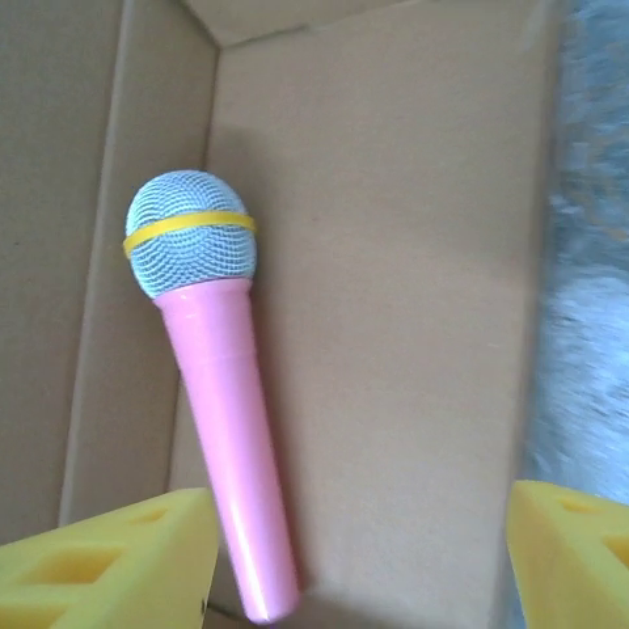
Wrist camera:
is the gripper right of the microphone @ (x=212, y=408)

yes

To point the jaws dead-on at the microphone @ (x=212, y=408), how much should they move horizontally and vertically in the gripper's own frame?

5.6 cm left, 4.5 cm down

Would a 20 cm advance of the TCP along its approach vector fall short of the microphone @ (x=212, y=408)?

no

